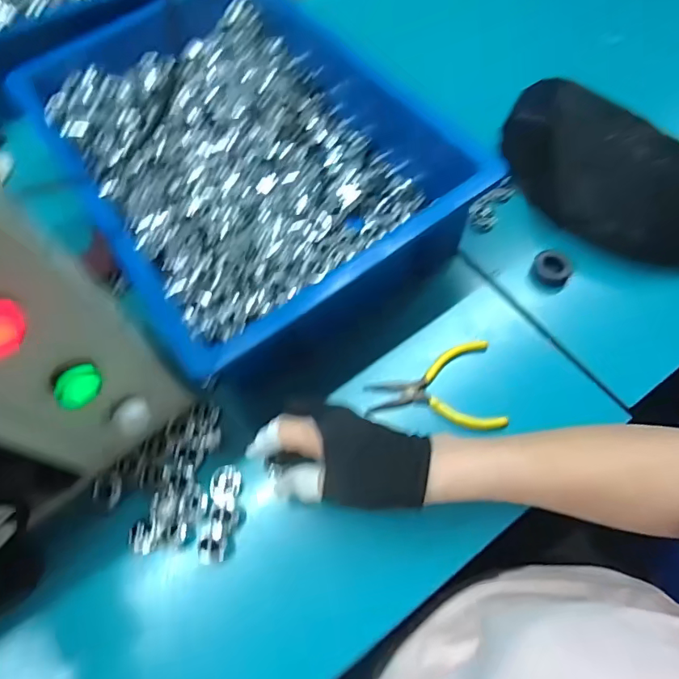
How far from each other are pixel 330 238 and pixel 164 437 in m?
0.247

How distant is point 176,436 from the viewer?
44.0 centimetres

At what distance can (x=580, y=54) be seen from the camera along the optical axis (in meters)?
1.029

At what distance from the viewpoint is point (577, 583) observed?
1.326ft

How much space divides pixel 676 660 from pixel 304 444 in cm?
23.2

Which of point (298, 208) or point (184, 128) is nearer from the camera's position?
point (298, 208)

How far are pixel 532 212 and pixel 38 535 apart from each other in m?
0.567

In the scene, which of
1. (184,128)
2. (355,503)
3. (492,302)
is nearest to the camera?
(355,503)

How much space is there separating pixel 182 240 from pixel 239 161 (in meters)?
0.123

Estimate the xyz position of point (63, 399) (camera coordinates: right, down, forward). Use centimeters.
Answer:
(-17.7, 3.9, 31.4)

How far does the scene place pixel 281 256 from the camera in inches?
18.71

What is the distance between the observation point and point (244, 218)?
0.500 metres

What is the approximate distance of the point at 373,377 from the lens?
0.461 m

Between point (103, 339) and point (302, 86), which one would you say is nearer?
point (103, 339)

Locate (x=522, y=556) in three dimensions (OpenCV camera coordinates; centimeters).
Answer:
(20.7, 24.5, 54.5)

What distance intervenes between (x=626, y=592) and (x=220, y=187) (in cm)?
52.4

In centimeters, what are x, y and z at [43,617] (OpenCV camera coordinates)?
(-24.1, 22.6, 40.1)

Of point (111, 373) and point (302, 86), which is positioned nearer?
point (111, 373)

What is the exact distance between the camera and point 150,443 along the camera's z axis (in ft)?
1.429

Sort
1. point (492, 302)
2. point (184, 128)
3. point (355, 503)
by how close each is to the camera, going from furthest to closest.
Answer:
point (184, 128), point (492, 302), point (355, 503)

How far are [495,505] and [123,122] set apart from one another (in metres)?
0.546

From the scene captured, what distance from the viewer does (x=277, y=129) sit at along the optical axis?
1.816ft

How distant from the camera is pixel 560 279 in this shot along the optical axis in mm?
467
